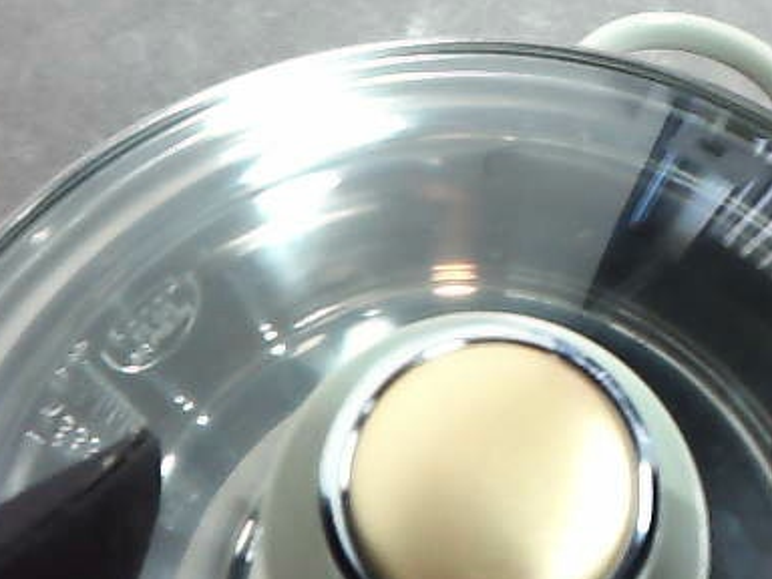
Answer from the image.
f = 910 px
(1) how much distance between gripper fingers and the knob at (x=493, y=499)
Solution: That's about 1.2 cm.
